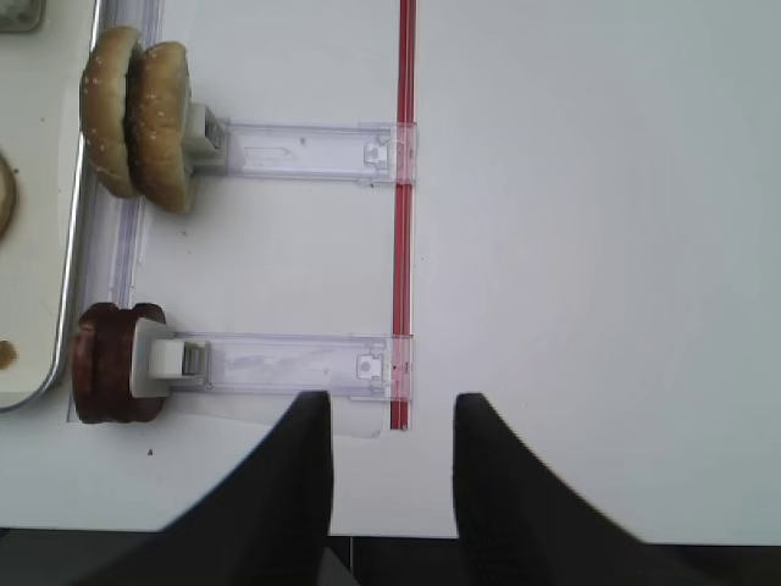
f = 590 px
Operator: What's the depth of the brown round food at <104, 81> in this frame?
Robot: 27.4 centimetres
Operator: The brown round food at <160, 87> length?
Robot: 8.1 centimetres
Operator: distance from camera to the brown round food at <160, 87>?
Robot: 28.9 centimetres
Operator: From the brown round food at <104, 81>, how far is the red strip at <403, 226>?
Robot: 17.5 centimetres
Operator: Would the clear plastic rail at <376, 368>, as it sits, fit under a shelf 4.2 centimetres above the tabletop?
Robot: nope
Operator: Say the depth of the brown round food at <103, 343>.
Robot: 28.9 centimetres
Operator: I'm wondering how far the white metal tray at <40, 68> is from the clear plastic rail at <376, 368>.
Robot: 27.8 centimetres
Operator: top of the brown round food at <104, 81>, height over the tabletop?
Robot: 9.5 centimetres
